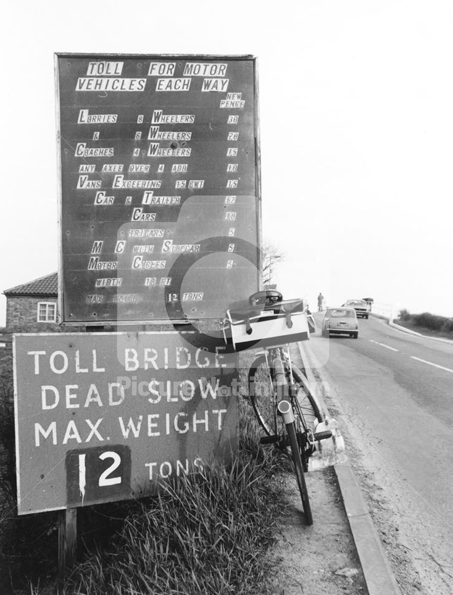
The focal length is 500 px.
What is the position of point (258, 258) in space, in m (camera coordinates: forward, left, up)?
(4.21, -0.27, 0.33)

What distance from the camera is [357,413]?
6899 mm

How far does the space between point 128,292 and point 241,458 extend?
5.06 feet

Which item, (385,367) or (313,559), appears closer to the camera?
(313,559)

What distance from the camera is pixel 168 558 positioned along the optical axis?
2.72 m

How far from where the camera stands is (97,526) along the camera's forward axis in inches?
142

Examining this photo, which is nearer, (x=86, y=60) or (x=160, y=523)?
(x=160, y=523)

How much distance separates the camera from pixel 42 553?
3.62 m

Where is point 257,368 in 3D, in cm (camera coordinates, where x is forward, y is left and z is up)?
(445, -28, -63)

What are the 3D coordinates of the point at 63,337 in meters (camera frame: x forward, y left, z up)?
(3.16, 1.03, -0.25)

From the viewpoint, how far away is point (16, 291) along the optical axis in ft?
134

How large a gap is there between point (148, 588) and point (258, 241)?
2.64 m

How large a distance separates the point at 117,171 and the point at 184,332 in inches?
57.0

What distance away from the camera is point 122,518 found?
3.26 meters

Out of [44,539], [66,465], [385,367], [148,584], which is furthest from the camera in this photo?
[385,367]

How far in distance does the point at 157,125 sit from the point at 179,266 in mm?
1144

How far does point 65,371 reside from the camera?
316cm

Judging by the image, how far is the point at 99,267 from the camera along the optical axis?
399cm

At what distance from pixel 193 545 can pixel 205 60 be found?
3.55 metres

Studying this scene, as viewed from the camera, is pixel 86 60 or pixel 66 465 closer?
pixel 66 465

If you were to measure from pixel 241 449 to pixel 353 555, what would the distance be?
1.18m

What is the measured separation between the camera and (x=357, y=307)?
4141 centimetres

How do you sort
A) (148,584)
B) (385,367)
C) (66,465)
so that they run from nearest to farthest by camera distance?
(148,584)
(66,465)
(385,367)
